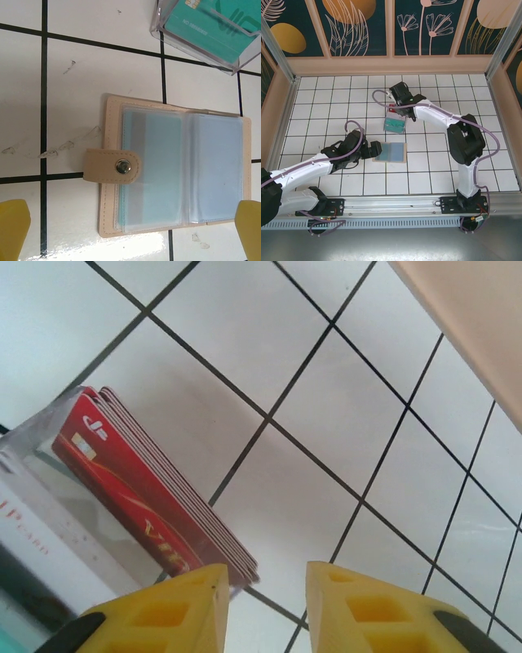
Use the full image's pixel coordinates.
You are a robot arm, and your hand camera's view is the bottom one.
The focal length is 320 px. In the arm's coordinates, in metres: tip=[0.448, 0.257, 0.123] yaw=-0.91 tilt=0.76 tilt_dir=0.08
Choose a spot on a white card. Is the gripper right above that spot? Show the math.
White card: at (48, 539)
Where the gripper would land: (232, 565)
Offset right in the image ≈ -0.061 m
Offset up in the image ≈ 0.011 m
Image right, in the arm's axes = (cos(yaw), sin(yaw)) = (cos(-0.91), sin(-0.91)) = (0.614, -0.790)
Image up, in the arm's axes = (-sin(yaw), cos(yaw)) = (0.790, 0.614)
Move = offset right × image right + offset up × image up = -0.061 × (0.614, -0.790) + 0.011 × (0.790, 0.614) = (-0.029, 0.055) m
Goal = tip + move = (0.448, 0.257) + (-0.029, 0.055) = (0.419, 0.312) m
Length of the move = √((-0.029)² + 0.055²) = 0.062 m
Lined up (within 0.02 m)? 0.062 ≥ 0.02, so no
